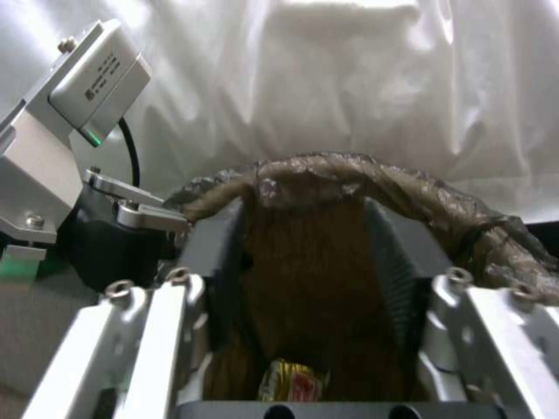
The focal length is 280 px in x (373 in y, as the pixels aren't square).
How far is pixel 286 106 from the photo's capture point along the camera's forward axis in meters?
0.22

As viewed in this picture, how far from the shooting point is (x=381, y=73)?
0.20 m

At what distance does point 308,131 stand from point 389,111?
2.44 inches

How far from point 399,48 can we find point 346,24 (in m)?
0.04

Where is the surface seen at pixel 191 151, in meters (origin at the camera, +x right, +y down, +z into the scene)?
(-0.070, -0.034, 0.226)

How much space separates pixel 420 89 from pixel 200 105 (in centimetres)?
16.3

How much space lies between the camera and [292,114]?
0.22 m

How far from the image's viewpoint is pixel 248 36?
0.20m

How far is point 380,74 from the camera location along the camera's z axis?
0.20 meters

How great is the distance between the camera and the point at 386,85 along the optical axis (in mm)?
207

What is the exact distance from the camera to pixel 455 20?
193mm

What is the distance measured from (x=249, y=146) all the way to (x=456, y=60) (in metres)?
0.16

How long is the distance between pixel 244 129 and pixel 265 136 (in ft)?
0.06

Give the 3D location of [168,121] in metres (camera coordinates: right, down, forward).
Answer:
(-0.085, -0.051, 0.219)

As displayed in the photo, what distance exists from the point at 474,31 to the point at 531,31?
1.36 inches

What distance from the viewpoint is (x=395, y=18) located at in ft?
0.64

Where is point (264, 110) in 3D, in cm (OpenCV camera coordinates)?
(-1.1, -5.7, 21.7)

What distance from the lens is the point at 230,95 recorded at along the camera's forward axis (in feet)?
0.70
